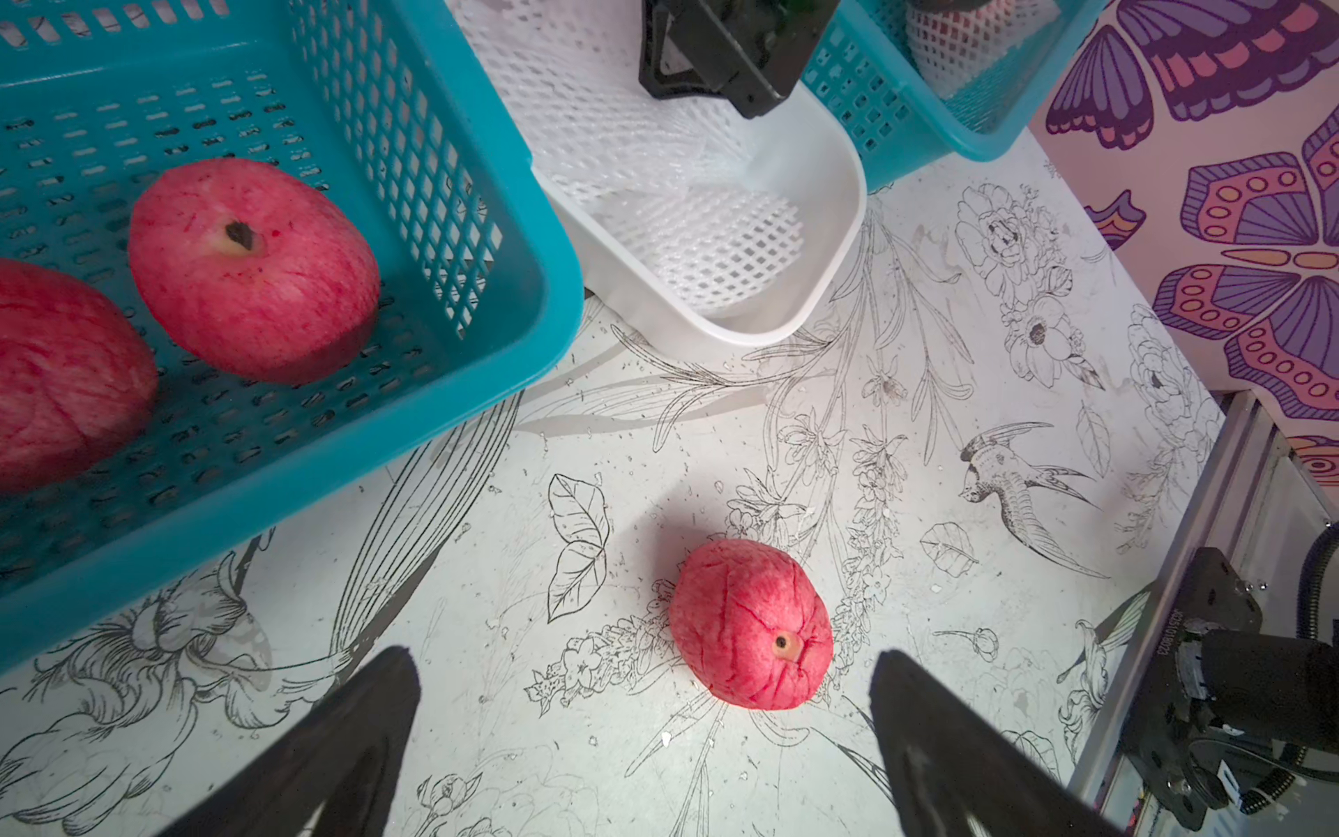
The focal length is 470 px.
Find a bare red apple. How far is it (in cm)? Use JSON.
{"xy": [754, 627], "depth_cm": 19.2}
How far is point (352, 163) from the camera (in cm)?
23.2
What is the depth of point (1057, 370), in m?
0.39
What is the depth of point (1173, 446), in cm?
41.9
